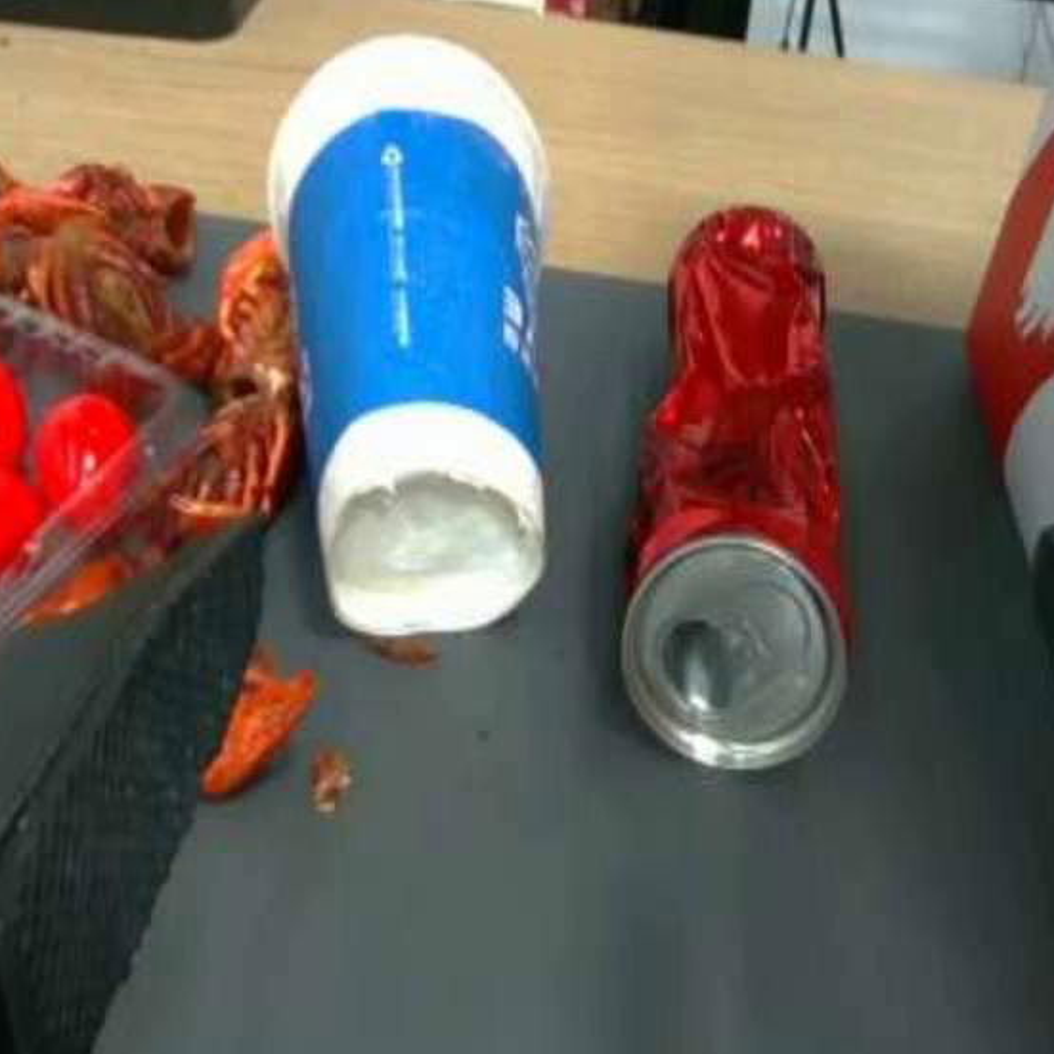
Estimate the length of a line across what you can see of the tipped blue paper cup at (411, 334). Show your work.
Physical size ≈ 6.6 cm
Edge pixels: (297, 334), (536, 334)
Size in the image = 536 − 297 = 239 px
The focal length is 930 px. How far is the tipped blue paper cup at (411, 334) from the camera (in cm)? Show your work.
Depth = focal length × physical size ÷ size in the image = 930 × 6.6 ÷ 239 = 25.7 cm
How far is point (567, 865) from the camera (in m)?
0.219
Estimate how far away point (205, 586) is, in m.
0.103
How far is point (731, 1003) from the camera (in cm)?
20.1
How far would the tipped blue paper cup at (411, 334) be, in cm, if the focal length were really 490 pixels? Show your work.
Depth = focal length × physical size ÷ size in the image = 490 × 6.6 ÷ 239 = 13.5 cm
